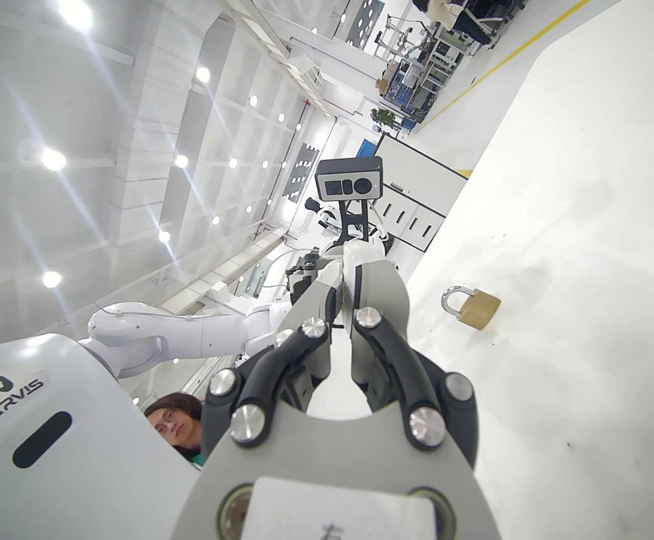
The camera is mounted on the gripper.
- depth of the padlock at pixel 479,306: 0.29 m
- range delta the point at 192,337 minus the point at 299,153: -5.88 m
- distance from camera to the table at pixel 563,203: 0.25 m
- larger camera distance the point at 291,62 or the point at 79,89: the point at 291,62
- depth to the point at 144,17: 2.30 m
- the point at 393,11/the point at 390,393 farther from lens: the point at 393,11
